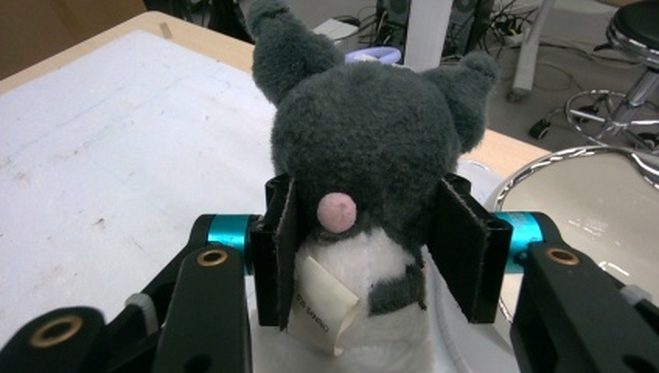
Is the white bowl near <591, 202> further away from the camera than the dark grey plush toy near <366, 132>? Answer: yes
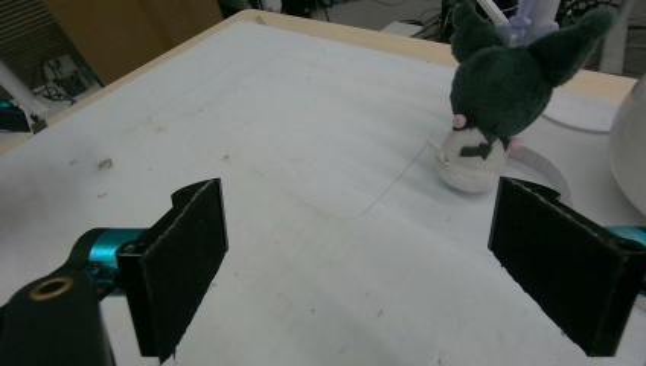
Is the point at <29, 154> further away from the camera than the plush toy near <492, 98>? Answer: yes
